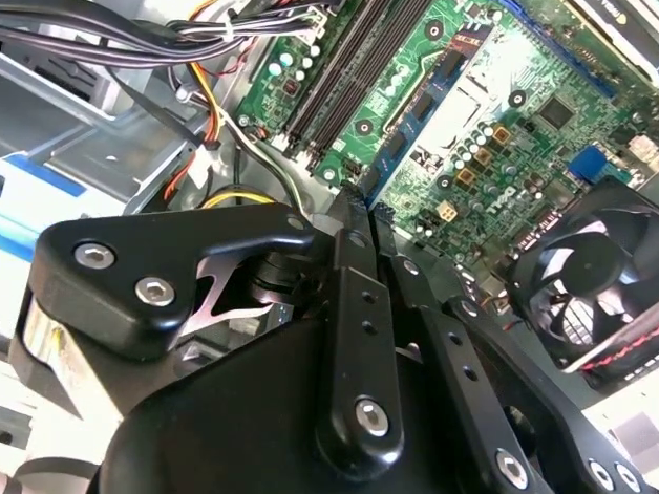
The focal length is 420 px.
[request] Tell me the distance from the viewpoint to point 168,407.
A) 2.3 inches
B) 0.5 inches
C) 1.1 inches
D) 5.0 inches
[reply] A
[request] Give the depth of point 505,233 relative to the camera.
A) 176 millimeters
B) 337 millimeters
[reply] B
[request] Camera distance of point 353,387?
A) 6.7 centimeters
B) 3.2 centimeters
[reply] A
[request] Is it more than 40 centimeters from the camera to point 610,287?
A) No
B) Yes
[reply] A
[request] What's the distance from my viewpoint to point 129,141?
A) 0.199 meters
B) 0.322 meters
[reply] A
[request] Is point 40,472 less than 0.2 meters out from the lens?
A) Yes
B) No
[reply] B
